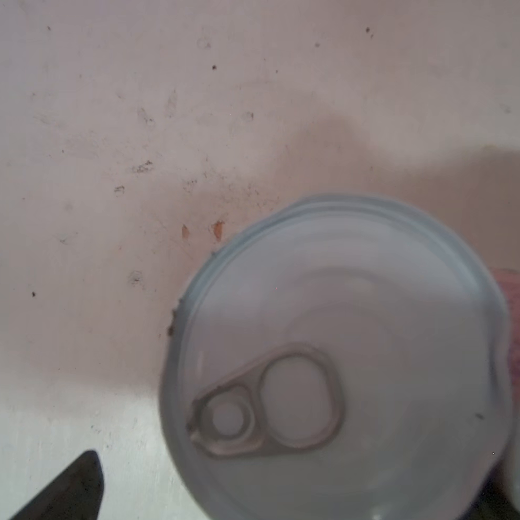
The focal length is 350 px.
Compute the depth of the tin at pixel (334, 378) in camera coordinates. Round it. 3 in
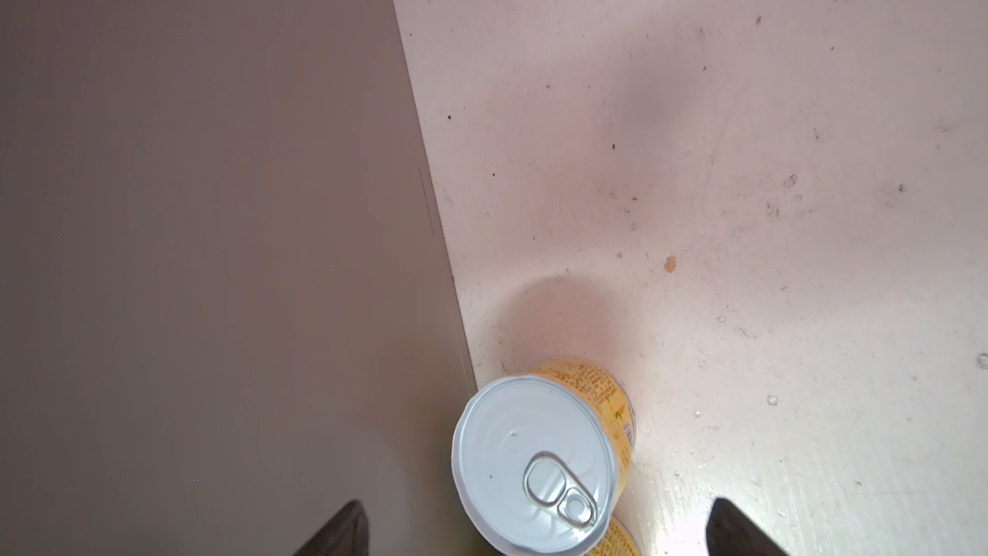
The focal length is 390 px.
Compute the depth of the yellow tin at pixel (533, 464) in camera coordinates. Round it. 7 in
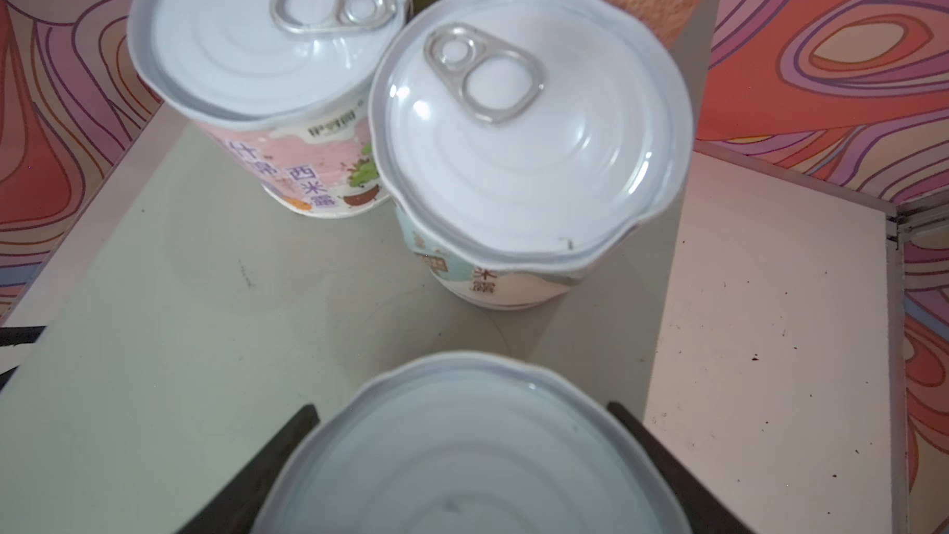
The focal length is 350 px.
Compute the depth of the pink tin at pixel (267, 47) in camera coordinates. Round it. 4 in
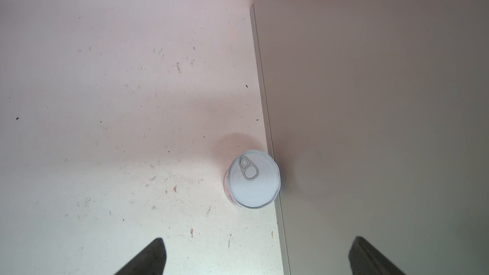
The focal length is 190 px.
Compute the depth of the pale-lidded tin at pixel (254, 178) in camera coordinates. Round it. 10 in
